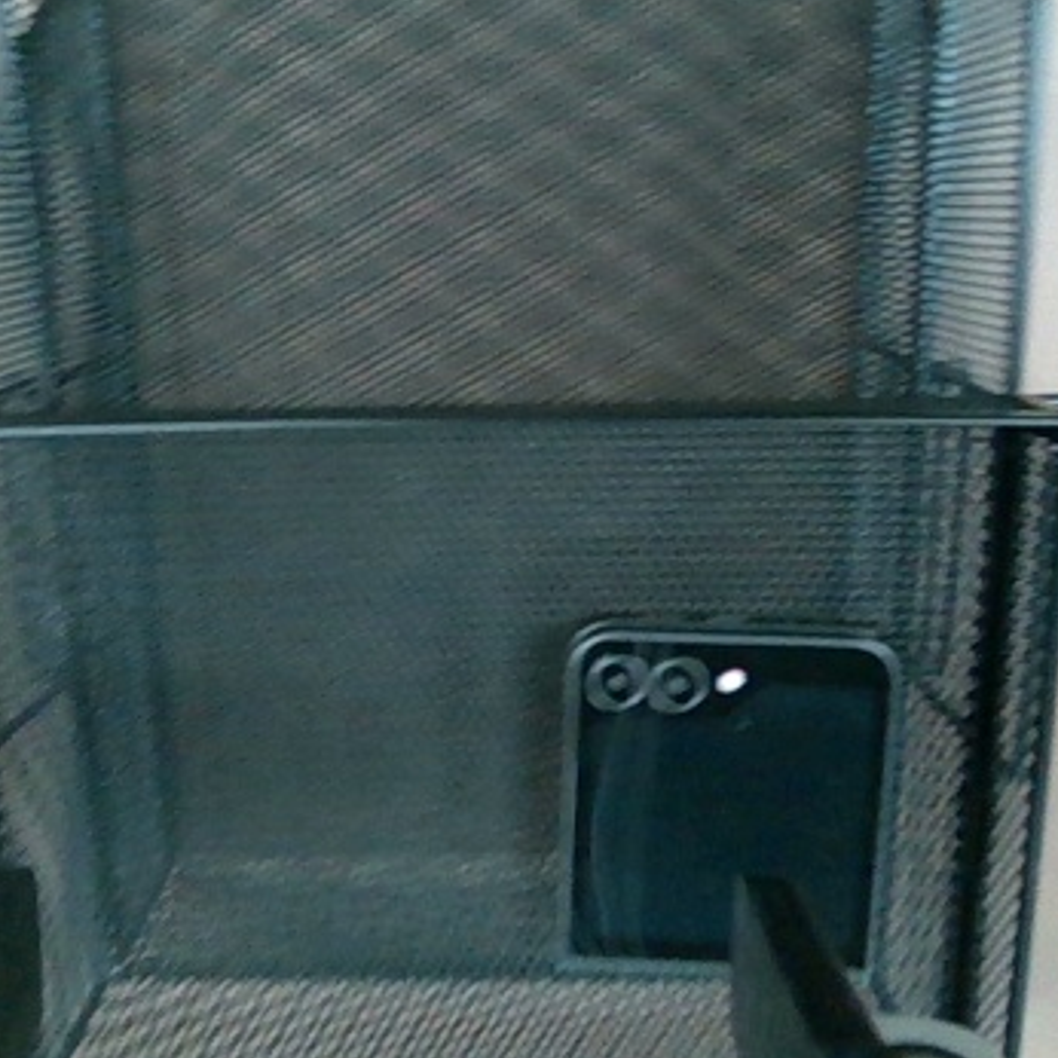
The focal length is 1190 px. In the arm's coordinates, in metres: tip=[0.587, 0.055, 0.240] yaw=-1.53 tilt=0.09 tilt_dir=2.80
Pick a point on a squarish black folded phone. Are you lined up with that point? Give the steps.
Squarish black folded phone: pixel (729, 793)
Going straight down, the gripper lands at: (460, 510)
Offset right in the picture ≈ 0.065 m
Offset up in the picture ≈ -0.033 m
Picture right, in the arm's axes = (cos(yaw), sin(yaw)) = (cos(-1.53), sin(-1.53)) = (0.041, -0.999)
Picture up, in the arm's axes = (-sin(yaw), cos(yaw)) = (0.999, 0.041)
Move = offset right × picture right + offset up × picture up = 0.065 × (0.041, -0.999) + (-0.033) × (0.999, 0.041) = (-0.030, -0.066) m
Goal = tip + move = (0.587, 0.055) + (-0.030, -0.066) = (0.557, -0.011) m
Distance to move = √((-0.030)² + (-0.066)²) = 0.072 m
Lined up (within 0.02 m)? 0.072 ≥ 0.02, so no
